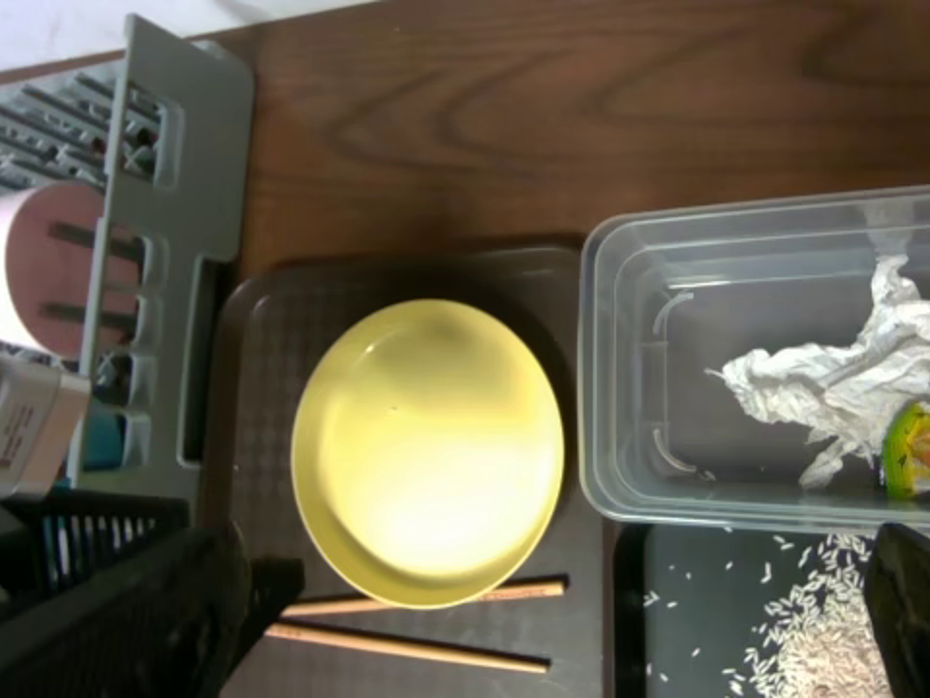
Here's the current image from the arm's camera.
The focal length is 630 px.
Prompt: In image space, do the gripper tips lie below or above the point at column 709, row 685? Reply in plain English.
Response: The gripper tips appear above the point at column 709, row 685 in the shot.

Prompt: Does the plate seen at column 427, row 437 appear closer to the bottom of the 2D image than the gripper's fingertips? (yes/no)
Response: No.

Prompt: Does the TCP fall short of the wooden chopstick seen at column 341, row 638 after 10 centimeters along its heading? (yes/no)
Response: Yes.

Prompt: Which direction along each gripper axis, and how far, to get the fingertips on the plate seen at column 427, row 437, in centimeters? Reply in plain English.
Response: Using the gripper's own axes, the move from the fingertips to the plate seen at column 427, row 437 is 8.0 centimeters to the left, 14.9 centimeters down and 27.1 centimeters forward.

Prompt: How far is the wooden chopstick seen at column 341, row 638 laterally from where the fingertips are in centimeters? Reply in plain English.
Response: Lining my fingers up with the wooden chopstick seen at column 341, row 638 takes a sideways move of 13.4 centimeters to the left.

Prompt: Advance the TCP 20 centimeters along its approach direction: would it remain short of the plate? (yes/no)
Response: Yes.

